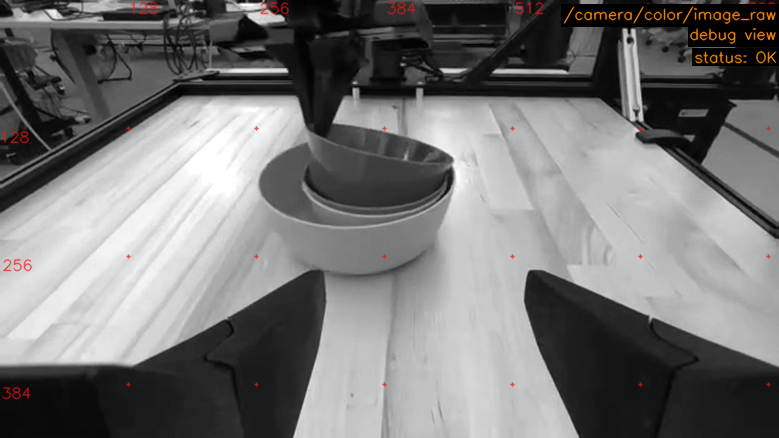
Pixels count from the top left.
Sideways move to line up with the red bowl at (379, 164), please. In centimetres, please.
2.0 centimetres to the left
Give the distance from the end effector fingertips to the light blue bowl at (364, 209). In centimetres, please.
17.5 centimetres
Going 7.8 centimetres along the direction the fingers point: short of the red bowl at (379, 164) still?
Yep
